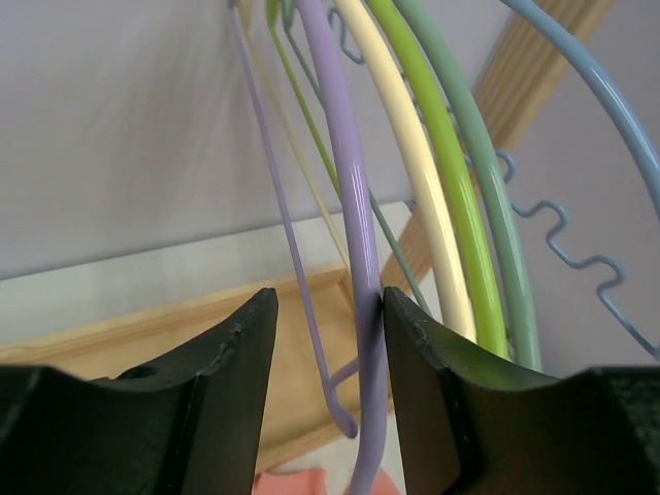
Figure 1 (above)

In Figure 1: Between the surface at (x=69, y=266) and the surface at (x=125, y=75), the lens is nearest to the surface at (x=125, y=75).
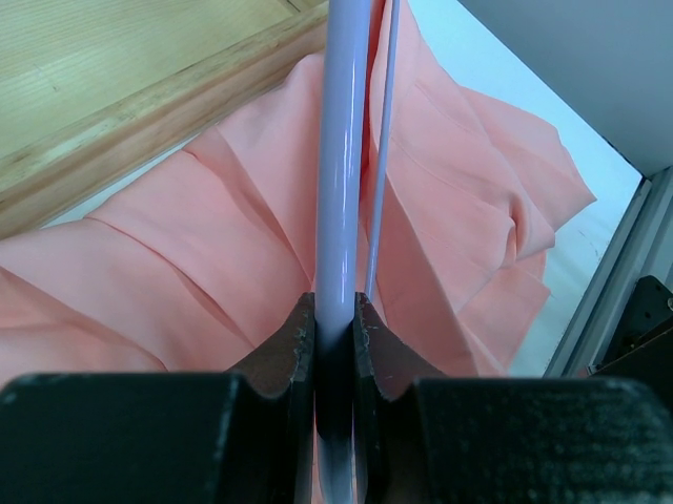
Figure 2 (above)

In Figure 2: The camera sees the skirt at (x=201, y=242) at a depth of 258 mm.
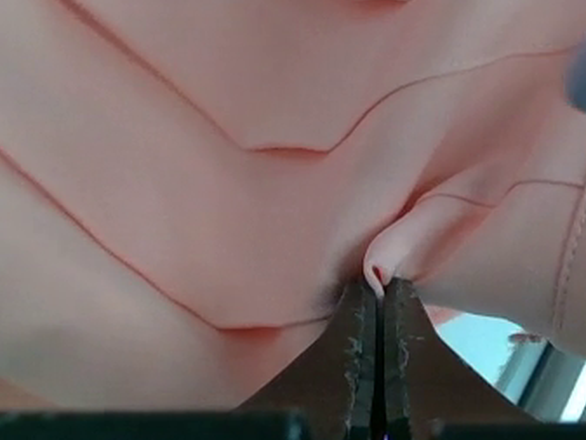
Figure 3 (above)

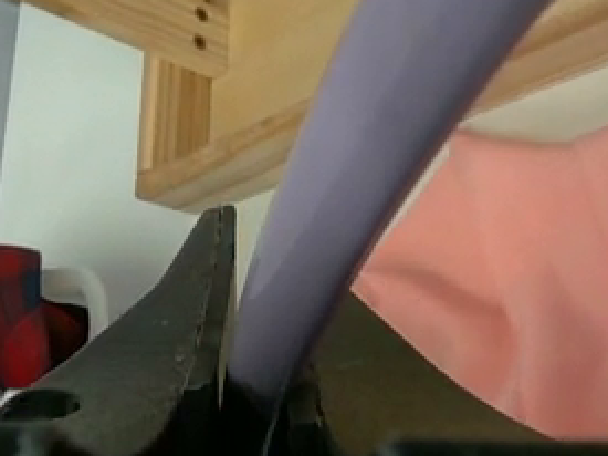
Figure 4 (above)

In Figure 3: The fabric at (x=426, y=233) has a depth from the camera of 142 mm.
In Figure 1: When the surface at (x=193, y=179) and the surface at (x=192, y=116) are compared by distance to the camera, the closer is the surface at (x=192, y=116).
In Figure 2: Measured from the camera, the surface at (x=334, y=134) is 114 mm away.
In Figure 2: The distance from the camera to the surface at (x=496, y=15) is 540 mm.
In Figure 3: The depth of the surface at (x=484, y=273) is 136 mm.
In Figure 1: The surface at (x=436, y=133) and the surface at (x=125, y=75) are 397 mm apart.
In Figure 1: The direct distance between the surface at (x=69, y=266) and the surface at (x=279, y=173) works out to 347 mm.
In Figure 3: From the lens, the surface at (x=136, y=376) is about 154 mm away.
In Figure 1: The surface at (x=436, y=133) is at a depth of 152 mm.
